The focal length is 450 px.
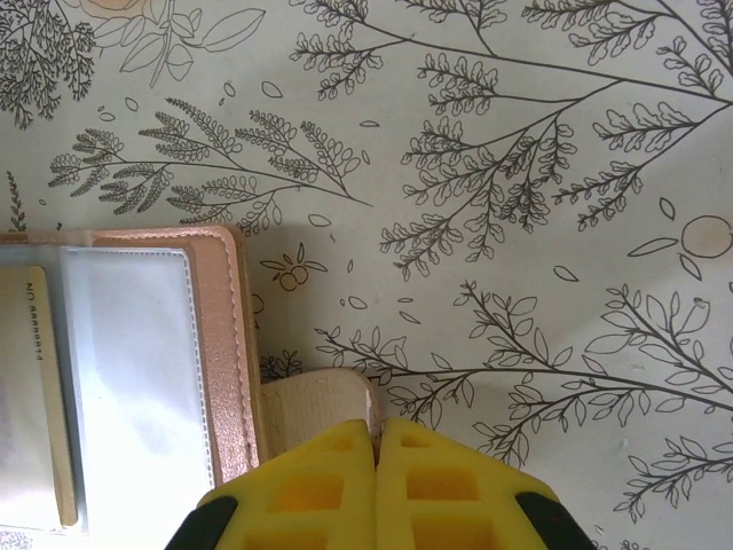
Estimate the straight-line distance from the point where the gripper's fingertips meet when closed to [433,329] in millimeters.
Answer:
31

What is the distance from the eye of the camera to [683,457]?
0.10 meters

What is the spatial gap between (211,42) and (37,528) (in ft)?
0.54

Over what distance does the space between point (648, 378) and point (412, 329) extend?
0.05 m

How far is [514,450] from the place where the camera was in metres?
0.11

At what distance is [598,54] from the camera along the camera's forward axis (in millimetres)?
93

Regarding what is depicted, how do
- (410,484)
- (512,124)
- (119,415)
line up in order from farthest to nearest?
(119,415) → (512,124) → (410,484)

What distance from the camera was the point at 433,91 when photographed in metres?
0.10

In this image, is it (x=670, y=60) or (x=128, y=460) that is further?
(x=128, y=460)

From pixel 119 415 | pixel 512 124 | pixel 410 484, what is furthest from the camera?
pixel 119 415

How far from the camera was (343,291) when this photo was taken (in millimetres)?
117

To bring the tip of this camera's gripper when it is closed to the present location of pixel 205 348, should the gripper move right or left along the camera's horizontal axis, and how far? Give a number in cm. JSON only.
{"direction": "left", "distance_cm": 4.0}

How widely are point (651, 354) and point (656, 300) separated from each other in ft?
0.04

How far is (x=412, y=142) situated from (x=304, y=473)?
0.250ft

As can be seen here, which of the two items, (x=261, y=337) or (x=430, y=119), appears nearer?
(x=430, y=119)

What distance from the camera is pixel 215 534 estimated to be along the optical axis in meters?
0.06

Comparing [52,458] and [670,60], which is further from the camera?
[52,458]

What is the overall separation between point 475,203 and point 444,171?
11mm

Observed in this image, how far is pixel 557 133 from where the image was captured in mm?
97

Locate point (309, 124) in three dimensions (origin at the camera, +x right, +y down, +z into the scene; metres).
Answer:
(-0.016, -0.039, 0.115)

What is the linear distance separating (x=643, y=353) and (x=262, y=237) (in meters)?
0.10

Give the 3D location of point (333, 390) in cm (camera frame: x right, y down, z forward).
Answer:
(-0.9, 3.0, 11.6)

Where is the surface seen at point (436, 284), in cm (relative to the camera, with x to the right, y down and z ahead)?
(1.6, 0.2, 10.9)

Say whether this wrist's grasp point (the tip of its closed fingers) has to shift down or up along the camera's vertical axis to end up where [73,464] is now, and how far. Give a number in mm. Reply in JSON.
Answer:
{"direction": "down", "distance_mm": 22}

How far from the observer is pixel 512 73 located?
9.9 centimetres

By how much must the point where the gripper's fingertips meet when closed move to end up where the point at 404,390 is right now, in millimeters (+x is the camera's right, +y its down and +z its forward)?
(8, -6, 21)

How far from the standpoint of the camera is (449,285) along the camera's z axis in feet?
0.35
